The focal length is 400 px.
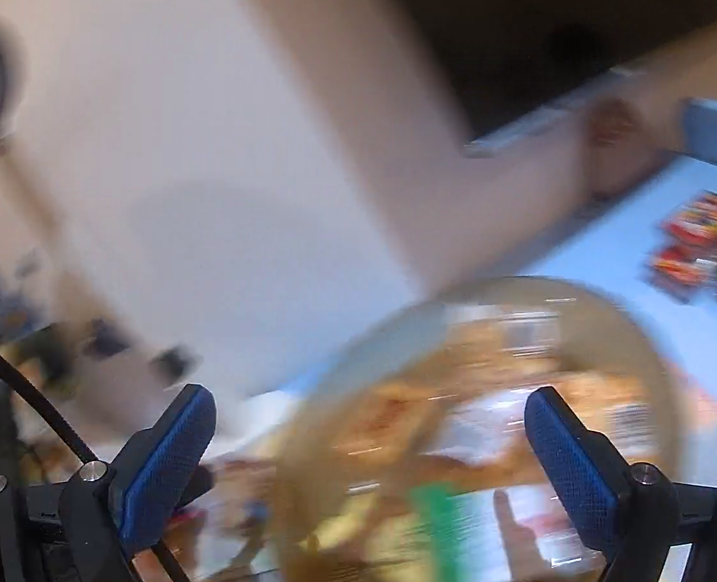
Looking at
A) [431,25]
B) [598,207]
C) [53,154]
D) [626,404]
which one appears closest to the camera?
[626,404]

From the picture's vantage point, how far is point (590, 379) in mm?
177

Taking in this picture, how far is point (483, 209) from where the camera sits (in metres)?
0.409

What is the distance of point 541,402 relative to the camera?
10.1cm

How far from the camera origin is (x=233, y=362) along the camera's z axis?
45.9 centimetres

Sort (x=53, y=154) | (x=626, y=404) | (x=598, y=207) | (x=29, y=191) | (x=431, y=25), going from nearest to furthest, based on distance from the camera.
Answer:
(x=626, y=404), (x=431, y=25), (x=29, y=191), (x=53, y=154), (x=598, y=207)

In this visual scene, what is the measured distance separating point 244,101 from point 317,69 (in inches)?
2.95

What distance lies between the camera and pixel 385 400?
0.271 meters

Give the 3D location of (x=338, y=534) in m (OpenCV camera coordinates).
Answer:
(-0.013, 0.158, 0.222)

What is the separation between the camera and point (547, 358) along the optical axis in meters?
0.224

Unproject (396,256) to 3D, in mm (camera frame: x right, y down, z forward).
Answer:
(40, -37, 422)

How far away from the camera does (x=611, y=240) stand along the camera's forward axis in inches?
13.54

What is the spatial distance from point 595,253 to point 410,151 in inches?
8.44

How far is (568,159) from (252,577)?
528 mm

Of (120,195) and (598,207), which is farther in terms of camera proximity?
(598,207)

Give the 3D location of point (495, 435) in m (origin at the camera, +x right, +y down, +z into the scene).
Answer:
(0.075, 0.081, 0.199)

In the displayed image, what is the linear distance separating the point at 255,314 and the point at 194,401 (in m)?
0.346

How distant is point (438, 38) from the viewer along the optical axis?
24.0 cm

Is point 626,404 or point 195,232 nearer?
point 626,404

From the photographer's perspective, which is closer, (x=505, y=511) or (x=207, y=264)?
(x=505, y=511)

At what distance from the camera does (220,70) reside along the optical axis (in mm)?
312

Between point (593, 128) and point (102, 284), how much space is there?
21.58 inches

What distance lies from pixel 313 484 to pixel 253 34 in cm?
38.3
